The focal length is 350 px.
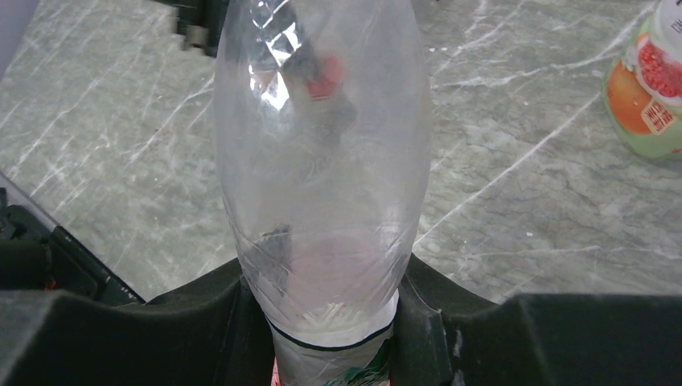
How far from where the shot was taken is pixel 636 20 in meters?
0.268

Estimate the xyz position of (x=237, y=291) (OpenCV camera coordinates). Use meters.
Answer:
(-0.027, 0.024, 0.085)

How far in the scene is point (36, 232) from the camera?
17.21 inches

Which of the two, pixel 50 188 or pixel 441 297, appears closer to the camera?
pixel 441 297

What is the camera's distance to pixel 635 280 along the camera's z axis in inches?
9.69

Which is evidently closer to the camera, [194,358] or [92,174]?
[194,358]

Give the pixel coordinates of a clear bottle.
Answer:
(322, 161)

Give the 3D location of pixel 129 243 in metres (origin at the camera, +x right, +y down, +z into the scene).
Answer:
(-0.250, 0.059, 0.397)

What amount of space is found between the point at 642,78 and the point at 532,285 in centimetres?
15.6

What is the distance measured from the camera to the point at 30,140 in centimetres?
47.8

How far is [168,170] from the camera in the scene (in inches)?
15.49

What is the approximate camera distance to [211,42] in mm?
204

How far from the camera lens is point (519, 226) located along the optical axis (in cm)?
27.4

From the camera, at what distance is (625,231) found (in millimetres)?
252

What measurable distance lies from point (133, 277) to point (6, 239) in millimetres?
200

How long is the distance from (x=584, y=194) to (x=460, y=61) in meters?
0.148

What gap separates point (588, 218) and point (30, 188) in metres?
0.642

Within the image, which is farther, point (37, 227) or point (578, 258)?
point (37, 227)
